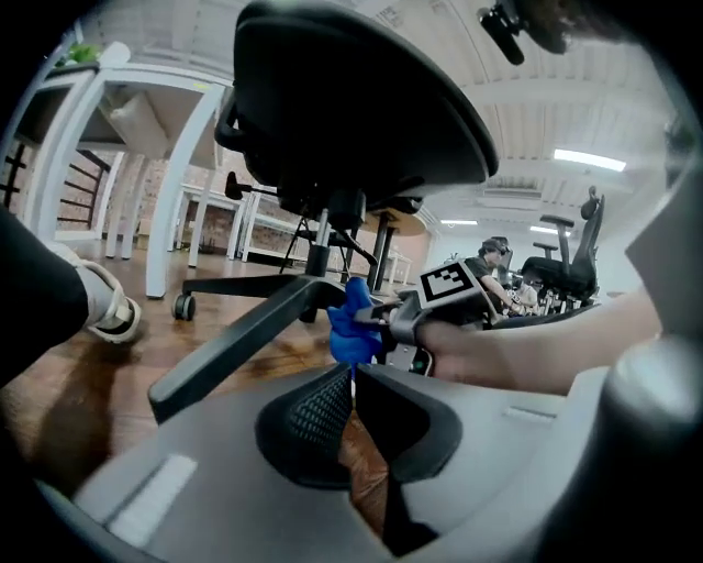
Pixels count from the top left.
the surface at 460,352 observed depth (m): 0.135
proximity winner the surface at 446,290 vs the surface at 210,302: surface at 446,290
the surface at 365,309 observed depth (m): 0.254
